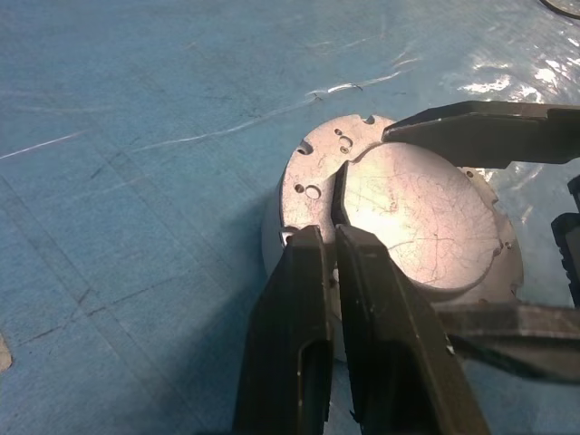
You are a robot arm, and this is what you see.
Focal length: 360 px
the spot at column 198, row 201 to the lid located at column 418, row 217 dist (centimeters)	8
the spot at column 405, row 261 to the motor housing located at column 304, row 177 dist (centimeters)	4
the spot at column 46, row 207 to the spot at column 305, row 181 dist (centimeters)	9
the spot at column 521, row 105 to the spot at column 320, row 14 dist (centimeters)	20
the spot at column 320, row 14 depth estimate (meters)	0.27
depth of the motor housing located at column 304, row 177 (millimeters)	120
